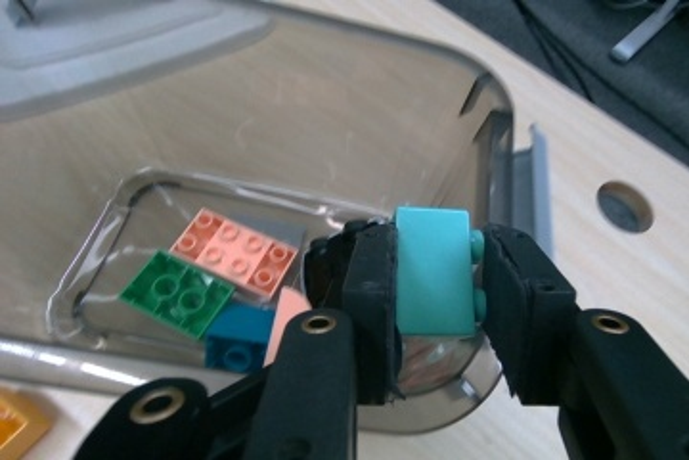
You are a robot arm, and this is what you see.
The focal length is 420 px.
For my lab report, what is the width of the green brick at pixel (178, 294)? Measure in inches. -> About 1.2 inches
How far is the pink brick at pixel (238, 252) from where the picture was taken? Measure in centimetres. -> About 23.8 centimetres
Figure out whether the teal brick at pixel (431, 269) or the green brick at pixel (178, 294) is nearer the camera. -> The teal brick
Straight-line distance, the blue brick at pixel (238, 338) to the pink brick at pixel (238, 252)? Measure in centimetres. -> About 5.3 centimetres
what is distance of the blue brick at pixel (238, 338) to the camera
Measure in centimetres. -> About 20.7 centimetres
